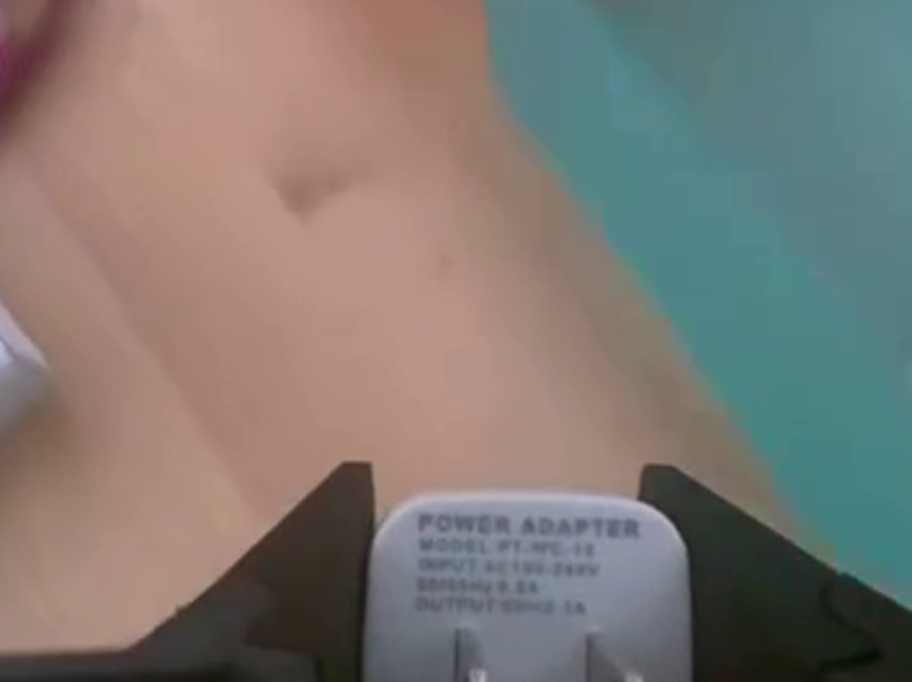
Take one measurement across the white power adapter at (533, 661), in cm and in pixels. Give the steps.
Actual size ~ 3.2 cm
Edges: (364, 661), (689, 661)
Size in pixels = 689 - 364 = 325 px
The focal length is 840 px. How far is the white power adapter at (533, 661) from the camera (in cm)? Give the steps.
Distance = focal length * actual size / size in pixels = 840 * 3.2 / 325 = 8.3 cm
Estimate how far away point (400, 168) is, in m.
0.21
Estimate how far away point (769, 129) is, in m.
0.22
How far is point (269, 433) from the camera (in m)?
0.20
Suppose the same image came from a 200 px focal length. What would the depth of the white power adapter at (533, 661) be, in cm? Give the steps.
Distance = focal length * actual size / size in pixels = 200 * 3.2 / 325 = 2.0 cm
